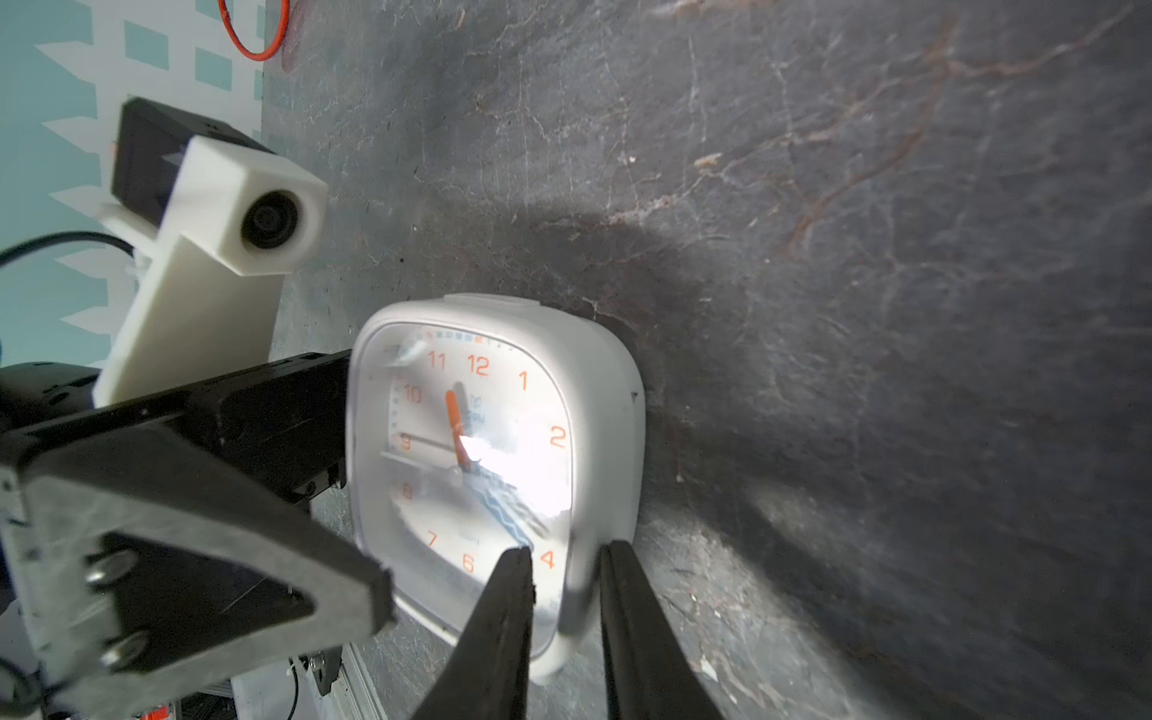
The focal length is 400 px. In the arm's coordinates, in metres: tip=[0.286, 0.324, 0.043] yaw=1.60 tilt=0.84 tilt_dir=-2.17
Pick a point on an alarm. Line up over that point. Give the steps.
Alarm: at (498, 391)
Where the gripper would land: (570, 577)
Offset right in the picture ≈ -0.026 m
Offset up in the picture ≈ 0.040 m
Picture right, in the arm's axes = (cos(yaw), sin(yaw)) = (cos(1.60), sin(1.60)) = (-0.029, 1.000)
Picture up, in the arm's axes = (-sin(yaw), cos(yaw)) = (-1.000, -0.029)
Move = offset right * picture right + offset up * picture up = -0.026 * (-0.029, 1.000) + 0.040 * (-1.000, -0.029) = (-0.039, -0.027) m
Target = tip + move = (0.286, 0.324) + (-0.039, -0.027) = (0.247, 0.297) m
Length of the move = sqrt((-0.039)^2 + (-0.027)^2) = 0.047 m
Lined up already (within 0.02 m)? 0.047 >= 0.02, so no
